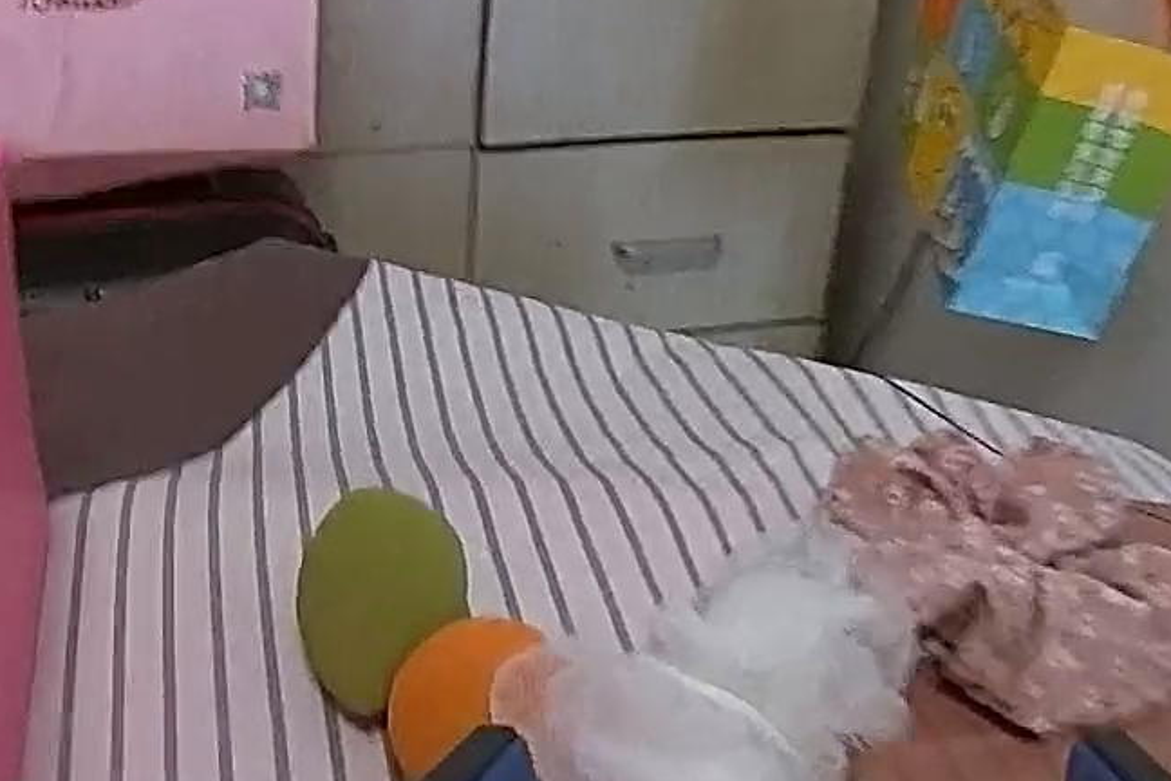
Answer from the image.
To place the green ball at x=385, y=575 at the flowery pink cloth at x=1058, y=617, which direction across the image would it travel, left or right? Answer: Right.
left or right: which way does the orange ball at x=445, y=682 go to reach the flowery pink cloth at x=1058, y=617? Answer: Right.
Can you confirm whether the flowery pink cloth at x=1058, y=617 is narrower than 6.6cm? Answer: No.
